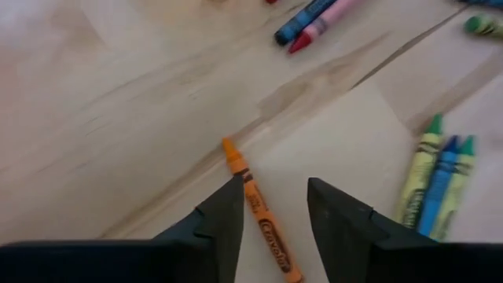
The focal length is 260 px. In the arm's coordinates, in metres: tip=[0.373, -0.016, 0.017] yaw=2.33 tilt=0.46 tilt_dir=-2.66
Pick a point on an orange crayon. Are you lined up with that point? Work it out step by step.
Orange crayon: pixel (258, 216)
Where the gripper would land: (267, 184)
Offset right in the picture ≈ -0.005 m
Offset up in the picture ≈ -0.015 m
Picture right, in the arm's axes = (cos(yaw), sin(yaw)) = (cos(2.33), sin(2.33)) = (-0.688, 0.725)
Picture up, in the arm's axes = (-sin(yaw), cos(yaw)) = (-0.725, -0.688)
Move = offset right × picture right + offset up × picture up = -0.005 × (-0.688, 0.725) + (-0.015) × (-0.725, -0.688) = (0.014, 0.007) m
Goal = tip + move = (0.373, -0.016) + (0.014, 0.007) = (0.387, -0.009) m
Distance to move = √(0.014² + 0.007²) = 0.016 m
Lined up (within 0.02 m)? 0.016 < 0.02, so yes
